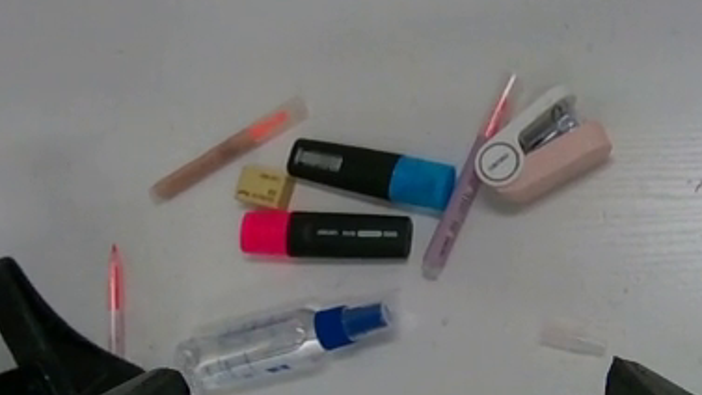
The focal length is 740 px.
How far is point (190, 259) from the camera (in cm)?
46.6
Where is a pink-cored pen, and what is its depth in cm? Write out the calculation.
Position in the image: (457, 211)
Edges: (427, 278), (515, 75)
Apparent span = sqrt((515 - 427)**2 + (278 - 75)**2) = 221 px
True span ~ 12.4 cm
Distance from the camera = focal length * true span / apparent span = 740 * 12.4 / 221 = 41.5 cm
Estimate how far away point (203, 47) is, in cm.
49.2
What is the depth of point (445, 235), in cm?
40.1
